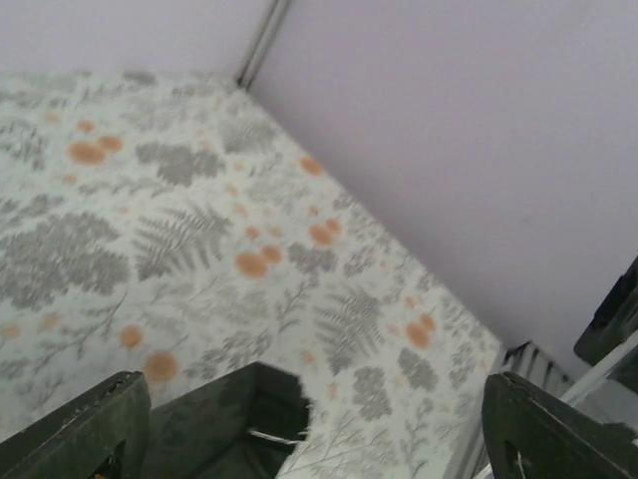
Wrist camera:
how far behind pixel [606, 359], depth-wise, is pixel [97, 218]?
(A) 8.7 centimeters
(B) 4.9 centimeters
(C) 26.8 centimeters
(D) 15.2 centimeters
(C)
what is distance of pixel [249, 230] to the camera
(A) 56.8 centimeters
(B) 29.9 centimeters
(A)
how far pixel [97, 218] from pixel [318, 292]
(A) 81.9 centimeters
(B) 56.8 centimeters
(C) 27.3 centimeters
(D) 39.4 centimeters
(C)
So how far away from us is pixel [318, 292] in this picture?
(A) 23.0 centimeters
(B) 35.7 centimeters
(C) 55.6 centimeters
(C)
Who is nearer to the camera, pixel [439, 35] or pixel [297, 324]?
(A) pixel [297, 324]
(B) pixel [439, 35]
(A)
